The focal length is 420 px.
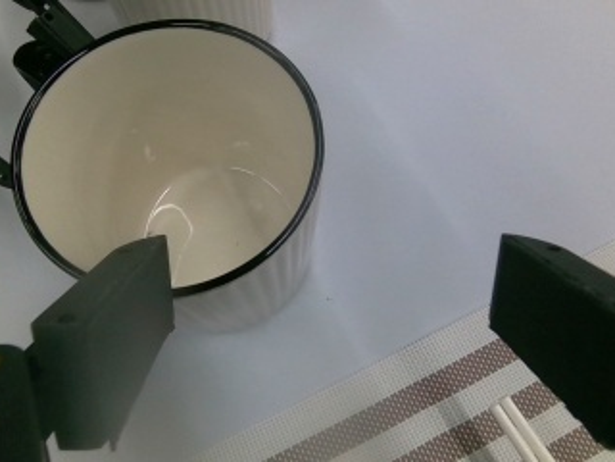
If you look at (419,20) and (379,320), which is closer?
(379,320)

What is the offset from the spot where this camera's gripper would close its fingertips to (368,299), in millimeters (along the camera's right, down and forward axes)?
(23, 26, 86)

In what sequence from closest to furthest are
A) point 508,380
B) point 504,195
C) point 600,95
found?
point 508,380, point 504,195, point 600,95

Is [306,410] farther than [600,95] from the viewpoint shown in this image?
No

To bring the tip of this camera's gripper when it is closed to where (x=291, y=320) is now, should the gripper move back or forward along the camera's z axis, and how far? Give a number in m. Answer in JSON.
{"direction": "forward", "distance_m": 0.081}

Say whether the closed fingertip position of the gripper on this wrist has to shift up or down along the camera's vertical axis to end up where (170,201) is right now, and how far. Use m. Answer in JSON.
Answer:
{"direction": "up", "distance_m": 0.021}

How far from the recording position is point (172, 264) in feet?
0.64

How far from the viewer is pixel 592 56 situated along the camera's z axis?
9.89 inches

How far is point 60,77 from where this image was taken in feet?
0.43

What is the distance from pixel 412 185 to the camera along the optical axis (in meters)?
0.22

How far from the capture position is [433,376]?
18.6cm

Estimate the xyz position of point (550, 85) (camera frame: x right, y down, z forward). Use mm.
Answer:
(140, -84, 243)

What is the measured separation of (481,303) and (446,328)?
0.071 ft

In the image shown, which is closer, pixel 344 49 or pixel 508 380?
pixel 508 380

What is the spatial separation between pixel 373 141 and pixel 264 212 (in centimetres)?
7.3

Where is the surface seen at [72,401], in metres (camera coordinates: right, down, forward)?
(-0.036, 0.026, 0.063)

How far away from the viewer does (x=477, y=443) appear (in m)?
0.18

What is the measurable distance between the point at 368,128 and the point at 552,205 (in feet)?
0.34

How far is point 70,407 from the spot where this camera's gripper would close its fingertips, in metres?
0.07

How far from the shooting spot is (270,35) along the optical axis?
251 millimetres

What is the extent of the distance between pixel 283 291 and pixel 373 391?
0.06 metres

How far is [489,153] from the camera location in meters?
0.23

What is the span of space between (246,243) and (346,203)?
0.181ft

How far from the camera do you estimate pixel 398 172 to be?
0.728ft

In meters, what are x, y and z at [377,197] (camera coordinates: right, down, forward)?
(0.036, -0.017, 0.217)

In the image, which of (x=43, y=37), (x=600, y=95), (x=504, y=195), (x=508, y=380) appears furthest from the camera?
(x=600, y=95)

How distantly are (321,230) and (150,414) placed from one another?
11.4cm
